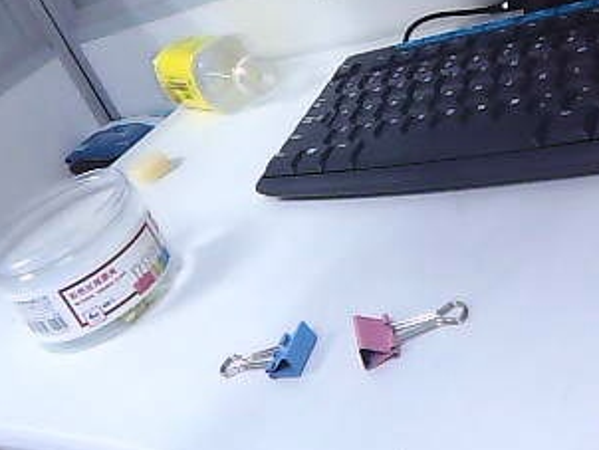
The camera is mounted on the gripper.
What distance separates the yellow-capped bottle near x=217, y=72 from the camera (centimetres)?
73.7
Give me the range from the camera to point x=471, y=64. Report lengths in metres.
0.531
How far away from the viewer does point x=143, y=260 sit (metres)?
0.514
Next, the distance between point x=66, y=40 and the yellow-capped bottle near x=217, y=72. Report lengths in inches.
13.6
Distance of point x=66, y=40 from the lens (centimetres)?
100.8
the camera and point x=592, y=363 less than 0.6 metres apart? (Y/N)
Y
